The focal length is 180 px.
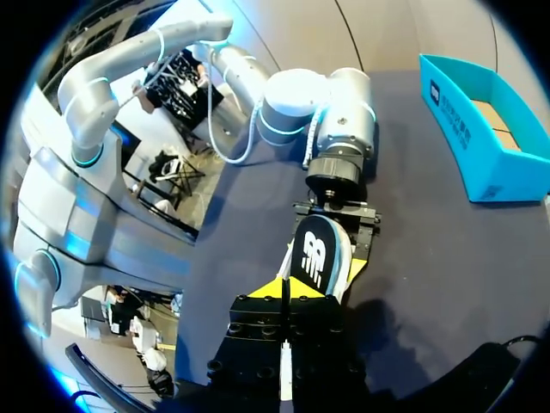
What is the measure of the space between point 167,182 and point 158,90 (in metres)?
1.673

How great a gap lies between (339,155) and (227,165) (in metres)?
0.418

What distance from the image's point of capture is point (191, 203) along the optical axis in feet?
6.683

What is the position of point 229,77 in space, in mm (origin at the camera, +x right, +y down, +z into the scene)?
(-137, -322, 330)

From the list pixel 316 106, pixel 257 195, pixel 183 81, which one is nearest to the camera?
pixel 316 106

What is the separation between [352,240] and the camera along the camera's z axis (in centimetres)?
25.2

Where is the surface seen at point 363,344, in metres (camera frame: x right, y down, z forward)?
(0.114, 0.200, 0.200)

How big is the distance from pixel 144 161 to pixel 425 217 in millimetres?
3119

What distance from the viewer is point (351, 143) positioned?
244mm

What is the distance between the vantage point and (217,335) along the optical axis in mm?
303

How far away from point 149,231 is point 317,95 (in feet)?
2.460

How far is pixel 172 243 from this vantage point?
2.236 ft

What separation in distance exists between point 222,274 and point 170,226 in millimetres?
550

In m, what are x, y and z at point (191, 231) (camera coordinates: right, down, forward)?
(-0.731, 0.155, 1.236)

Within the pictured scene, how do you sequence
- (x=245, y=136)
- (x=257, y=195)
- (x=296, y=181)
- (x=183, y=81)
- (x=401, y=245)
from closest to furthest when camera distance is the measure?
(x=401, y=245), (x=296, y=181), (x=257, y=195), (x=245, y=136), (x=183, y=81)

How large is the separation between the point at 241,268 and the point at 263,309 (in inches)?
11.68

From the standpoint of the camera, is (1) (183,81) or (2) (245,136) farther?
(1) (183,81)

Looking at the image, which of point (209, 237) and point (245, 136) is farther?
point (245, 136)

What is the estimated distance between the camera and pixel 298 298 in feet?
0.296

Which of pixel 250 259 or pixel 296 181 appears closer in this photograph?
pixel 250 259

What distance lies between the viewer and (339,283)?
18.9 centimetres

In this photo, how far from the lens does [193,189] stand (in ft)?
7.105

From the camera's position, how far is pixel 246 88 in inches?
13.13
